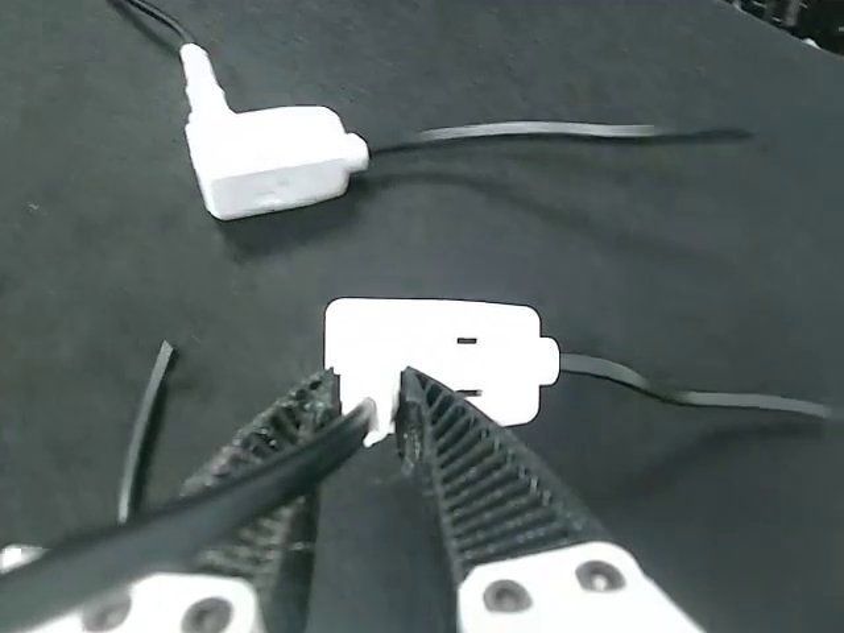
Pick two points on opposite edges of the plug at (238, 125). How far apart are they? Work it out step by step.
True size ~ 4.9 cm
Endpoints: (186, 135), (330, 110)
Size in pixels = sqrt((330 - 186)**2 + (135 - 110)**2) = 146 px
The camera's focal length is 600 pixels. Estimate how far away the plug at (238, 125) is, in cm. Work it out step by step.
Depth = focal length * true size / size in pixels = 600 * 4.9 / 146 = 20.1 cm
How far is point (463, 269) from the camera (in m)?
0.221
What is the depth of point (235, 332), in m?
0.204
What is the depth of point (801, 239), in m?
0.243
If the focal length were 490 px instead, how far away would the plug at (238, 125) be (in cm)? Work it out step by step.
Depth = focal length * true size / size in pixels = 490 * 4.9 / 146 = 16.4 cm
